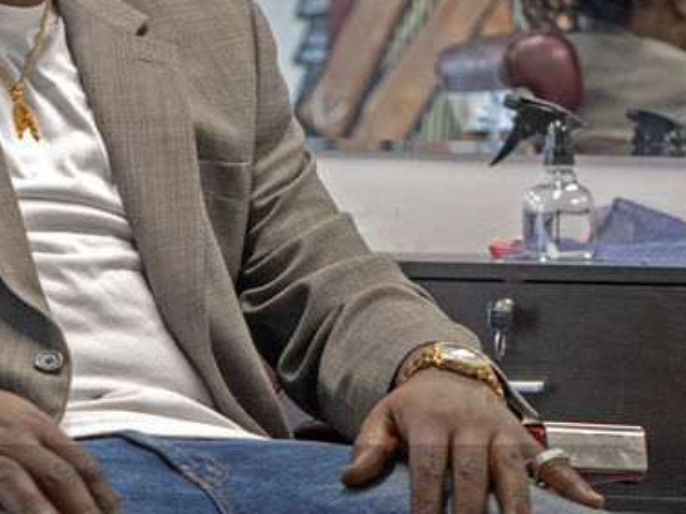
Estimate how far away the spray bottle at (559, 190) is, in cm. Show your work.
Edges: (522, 90), (554, 259)
Physical span ≈ 21.2 cm
Apparent span = sqrt((554 - 522)^2 + (259 - 90)^2) = 172 px
Focal length ≈ 2520 px
Distance = focal length * physical span / apparent span = 2520 * 21.2 / 172 = 310.6 cm
